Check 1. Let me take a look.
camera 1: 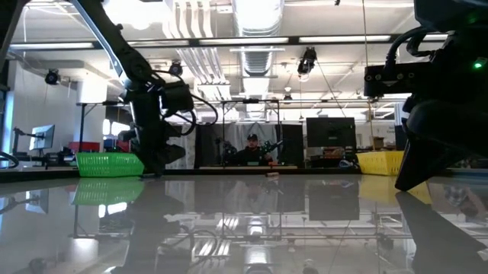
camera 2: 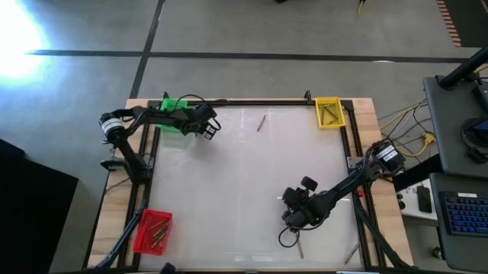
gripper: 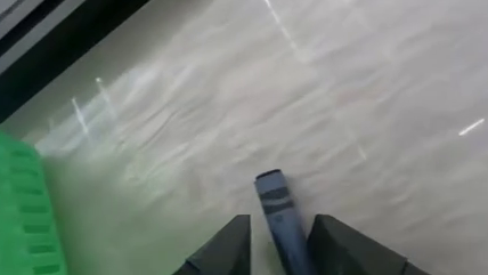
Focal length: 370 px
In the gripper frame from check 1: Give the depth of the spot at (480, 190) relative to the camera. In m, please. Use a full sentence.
The spot at (480, 190) appears at a camera distance of 0.084 m.
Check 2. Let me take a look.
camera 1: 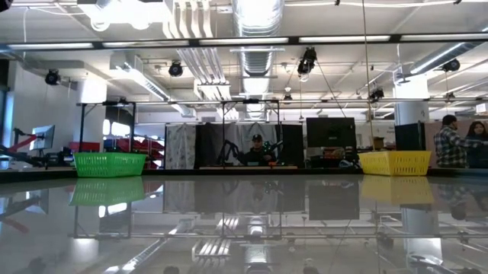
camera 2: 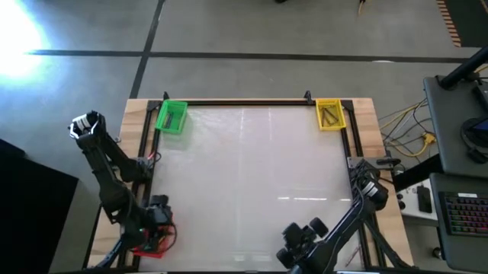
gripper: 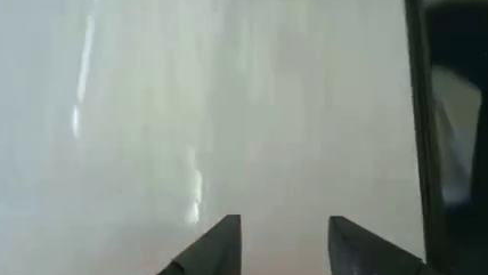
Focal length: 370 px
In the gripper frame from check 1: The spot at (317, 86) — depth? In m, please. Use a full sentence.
From where the picture was taken, the spot at (317, 86) is about 0.101 m away.
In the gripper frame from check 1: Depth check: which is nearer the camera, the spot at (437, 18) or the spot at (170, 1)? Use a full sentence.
Weighing the spot at (437, 18) against the spot at (170, 1) for camera distance, the nearer is the spot at (437, 18).
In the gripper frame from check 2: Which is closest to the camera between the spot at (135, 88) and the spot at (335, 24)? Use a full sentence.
Of the spot at (135, 88) and the spot at (335, 24), nearest the camera position is the spot at (135, 88).
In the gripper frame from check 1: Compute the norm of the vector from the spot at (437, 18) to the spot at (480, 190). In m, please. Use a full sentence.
The 3D distance between the spot at (437, 18) and the spot at (480, 190) comes to 0.043 m.
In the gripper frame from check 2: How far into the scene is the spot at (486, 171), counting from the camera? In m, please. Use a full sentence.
Seen from the camera, the spot at (486, 171) lies at a depth of 0.266 m.
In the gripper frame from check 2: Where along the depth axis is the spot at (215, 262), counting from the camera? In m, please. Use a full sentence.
In camera coordinates, the spot at (215, 262) has a depth of 0.073 m.
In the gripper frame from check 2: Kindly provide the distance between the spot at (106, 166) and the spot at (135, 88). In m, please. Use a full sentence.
Measured point to point, the spot at (106, 166) and the spot at (135, 88) are 0.049 m apart.
